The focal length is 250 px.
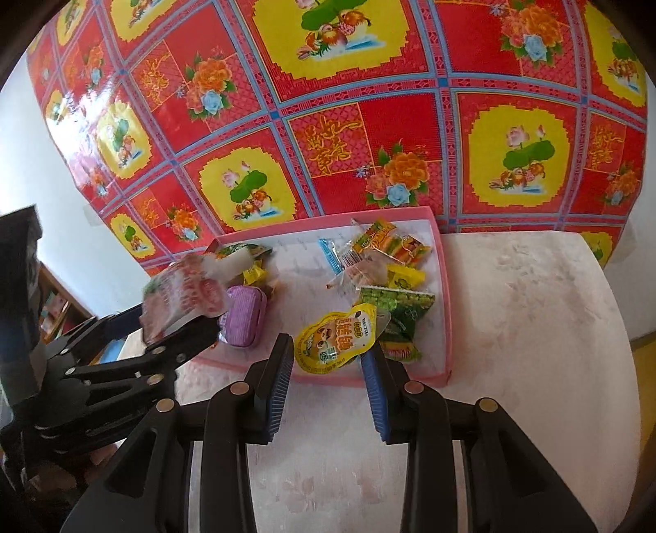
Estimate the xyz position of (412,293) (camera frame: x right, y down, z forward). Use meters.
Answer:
(0.064, 0.014, 0.184)

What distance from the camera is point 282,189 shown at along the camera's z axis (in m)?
0.255

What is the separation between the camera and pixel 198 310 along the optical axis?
0.135 metres

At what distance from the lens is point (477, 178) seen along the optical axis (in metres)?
0.196

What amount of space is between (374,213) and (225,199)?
17.6 cm

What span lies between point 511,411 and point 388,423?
12.6 centimetres

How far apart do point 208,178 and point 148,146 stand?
10.0 centimetres

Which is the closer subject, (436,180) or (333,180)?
(436,180)

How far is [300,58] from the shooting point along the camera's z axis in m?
0.147

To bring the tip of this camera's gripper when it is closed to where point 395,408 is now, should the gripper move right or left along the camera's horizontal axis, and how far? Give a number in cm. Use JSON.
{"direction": "right", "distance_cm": 2.0}

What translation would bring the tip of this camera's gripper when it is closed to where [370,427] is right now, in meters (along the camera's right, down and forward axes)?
(0.027, 0.067, 0.019)

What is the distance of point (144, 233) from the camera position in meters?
0.348

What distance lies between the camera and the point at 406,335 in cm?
16.6

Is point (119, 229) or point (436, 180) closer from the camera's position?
point (436, 180)

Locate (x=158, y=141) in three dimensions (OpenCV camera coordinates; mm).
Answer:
(-202, -158, 217)

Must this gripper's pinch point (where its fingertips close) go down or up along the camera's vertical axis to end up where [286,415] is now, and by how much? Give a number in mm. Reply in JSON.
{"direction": "down", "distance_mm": 71}

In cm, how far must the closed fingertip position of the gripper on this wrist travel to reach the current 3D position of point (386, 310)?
5.2

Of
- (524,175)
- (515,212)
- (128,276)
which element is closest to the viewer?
(524,175)

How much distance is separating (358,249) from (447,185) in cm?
10.9

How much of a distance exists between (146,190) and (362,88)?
309mm

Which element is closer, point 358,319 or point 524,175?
point 358,319

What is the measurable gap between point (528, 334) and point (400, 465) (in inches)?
5.29

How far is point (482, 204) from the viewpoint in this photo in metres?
0.216

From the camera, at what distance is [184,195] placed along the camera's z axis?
279 mm

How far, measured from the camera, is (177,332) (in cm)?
12.4

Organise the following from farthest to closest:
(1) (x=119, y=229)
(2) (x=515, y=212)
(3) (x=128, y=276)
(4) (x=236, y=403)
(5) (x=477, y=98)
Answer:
(3) (x=128, y=276), (1) (x=119, y=229), (2) (x=515, y=212), (5) (x=477, y=98), (4) (x=236, y=403)

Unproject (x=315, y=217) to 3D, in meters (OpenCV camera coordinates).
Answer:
(-0.015, -0.064, 0.275)
